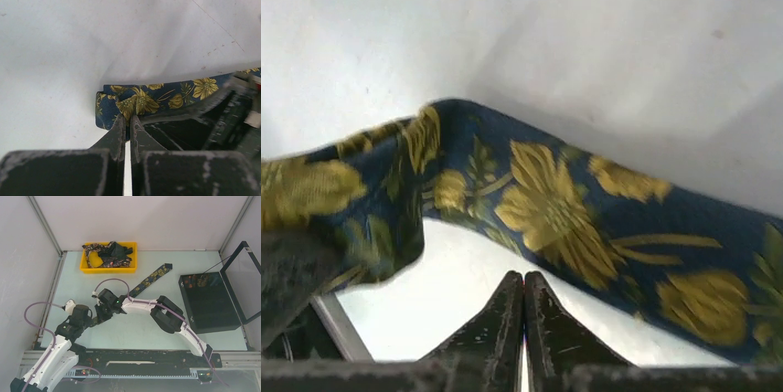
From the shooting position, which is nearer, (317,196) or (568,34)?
(317,196)

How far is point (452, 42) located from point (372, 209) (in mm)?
67

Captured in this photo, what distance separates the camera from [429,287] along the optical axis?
0.195 metres

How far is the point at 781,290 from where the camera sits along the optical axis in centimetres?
9.8

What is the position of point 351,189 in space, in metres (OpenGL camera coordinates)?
(-0.039, 0.001, -0.108)

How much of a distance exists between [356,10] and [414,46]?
0.108 ft

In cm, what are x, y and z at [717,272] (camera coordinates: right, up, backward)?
(4.4, -1.7, -10.7)

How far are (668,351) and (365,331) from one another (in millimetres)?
163

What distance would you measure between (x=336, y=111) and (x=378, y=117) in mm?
28

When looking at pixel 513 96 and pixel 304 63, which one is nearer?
pixel 513 96

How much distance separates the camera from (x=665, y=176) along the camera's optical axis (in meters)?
0.122

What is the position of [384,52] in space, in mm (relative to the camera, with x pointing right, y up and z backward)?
(-49, 52, -174)

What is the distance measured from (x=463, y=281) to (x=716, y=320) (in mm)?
99

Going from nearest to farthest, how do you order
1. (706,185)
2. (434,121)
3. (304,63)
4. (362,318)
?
(706,185), (434,121), (304,63), (362,318)

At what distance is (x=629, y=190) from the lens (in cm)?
11.9

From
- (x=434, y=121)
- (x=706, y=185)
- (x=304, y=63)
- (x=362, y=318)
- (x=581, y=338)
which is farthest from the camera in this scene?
(x=362, y=318)

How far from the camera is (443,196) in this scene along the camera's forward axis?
152mm

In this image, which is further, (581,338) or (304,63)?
(304,63)

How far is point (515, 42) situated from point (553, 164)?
0.037 m

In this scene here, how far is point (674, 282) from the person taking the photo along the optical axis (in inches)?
4.45

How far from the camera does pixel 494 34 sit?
0.143 metres

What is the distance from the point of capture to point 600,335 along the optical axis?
14.6 cm

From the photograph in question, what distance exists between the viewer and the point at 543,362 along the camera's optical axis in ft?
0.258
